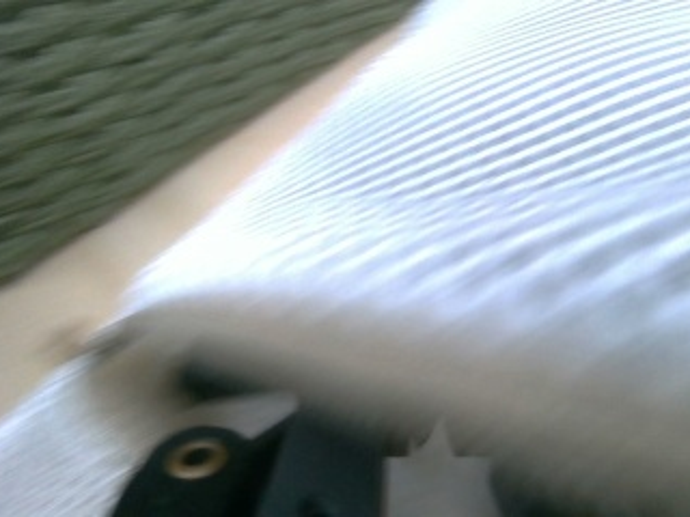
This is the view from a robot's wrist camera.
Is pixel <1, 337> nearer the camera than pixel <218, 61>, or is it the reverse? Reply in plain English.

Pretty sure it's pixel <1, 337>.

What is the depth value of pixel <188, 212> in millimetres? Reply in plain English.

183 mm or so.

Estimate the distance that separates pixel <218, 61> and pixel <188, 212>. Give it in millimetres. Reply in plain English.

It comes to 70 mm.

